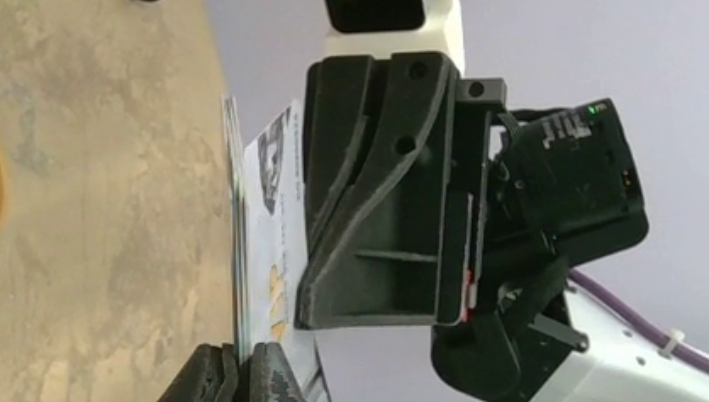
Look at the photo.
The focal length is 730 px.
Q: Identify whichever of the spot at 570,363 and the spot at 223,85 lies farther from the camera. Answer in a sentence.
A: The spot at 223,85 is further.
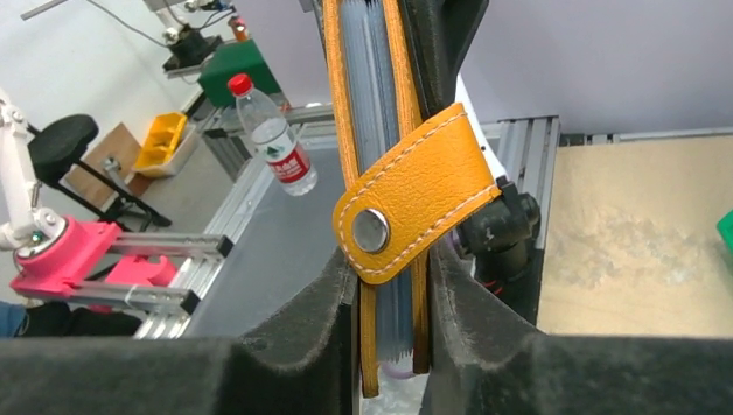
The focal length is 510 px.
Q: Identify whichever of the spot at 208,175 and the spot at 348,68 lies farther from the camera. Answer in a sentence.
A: The spot at 208,175 is further.
